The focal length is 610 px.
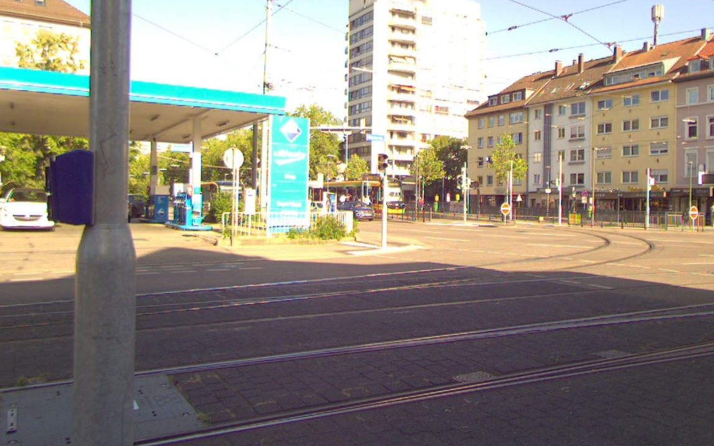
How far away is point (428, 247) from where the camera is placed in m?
17.7

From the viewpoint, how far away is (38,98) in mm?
22955

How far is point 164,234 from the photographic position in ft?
65.5

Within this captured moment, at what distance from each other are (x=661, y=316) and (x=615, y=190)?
64766mm

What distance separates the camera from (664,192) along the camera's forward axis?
6333cm

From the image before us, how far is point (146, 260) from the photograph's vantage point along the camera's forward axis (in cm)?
1419

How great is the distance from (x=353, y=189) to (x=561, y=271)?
155 ft

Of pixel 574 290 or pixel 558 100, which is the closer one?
pixel 574 290

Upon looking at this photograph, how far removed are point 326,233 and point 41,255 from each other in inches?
329

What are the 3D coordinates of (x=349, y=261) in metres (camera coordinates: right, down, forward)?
(-0.17, 0.80, 13.47)

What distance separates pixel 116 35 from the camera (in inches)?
70.8

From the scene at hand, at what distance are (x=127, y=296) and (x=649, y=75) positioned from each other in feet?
222

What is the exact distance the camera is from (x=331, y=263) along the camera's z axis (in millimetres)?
12882

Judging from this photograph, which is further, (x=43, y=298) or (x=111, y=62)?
(x=43, y=298)

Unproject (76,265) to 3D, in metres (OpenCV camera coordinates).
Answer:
(-5.96, 0.85, 13.17)

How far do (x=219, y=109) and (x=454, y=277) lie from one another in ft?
55.6

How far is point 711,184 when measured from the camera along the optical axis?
5765 centimetres

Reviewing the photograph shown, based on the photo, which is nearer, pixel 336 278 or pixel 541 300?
pixel 541 300

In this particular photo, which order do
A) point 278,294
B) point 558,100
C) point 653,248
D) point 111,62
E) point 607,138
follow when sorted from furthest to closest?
point 558,100, point 607,138, point 653,248, point 278,294, point 111,62

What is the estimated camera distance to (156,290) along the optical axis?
8687 mm

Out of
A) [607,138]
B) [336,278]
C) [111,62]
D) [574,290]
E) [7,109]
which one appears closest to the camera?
[111,62]

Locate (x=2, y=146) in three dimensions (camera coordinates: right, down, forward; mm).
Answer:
(-28378, -5893, 49292)

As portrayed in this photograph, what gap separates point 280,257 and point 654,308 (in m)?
9.16
